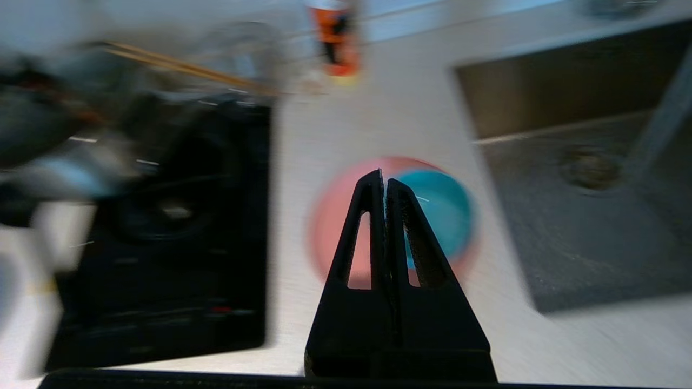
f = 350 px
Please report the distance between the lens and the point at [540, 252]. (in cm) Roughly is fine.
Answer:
40 centimetres
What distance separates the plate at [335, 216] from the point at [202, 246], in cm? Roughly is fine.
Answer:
19 centimetres
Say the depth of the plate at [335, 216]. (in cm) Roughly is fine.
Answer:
46 centimetres
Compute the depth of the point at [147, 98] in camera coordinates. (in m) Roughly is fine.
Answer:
0.55 metres
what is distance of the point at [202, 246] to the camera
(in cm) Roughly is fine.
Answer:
48 centimetres
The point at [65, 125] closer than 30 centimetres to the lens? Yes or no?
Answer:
no
